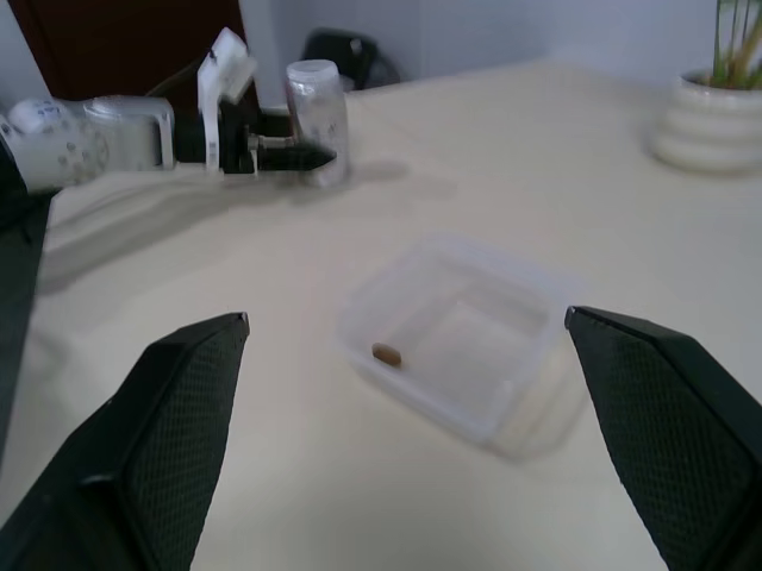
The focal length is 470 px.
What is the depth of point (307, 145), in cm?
43.9
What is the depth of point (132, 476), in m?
0.06
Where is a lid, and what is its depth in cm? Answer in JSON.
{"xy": [311, 70], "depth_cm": 43.0}
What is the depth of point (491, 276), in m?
0.35
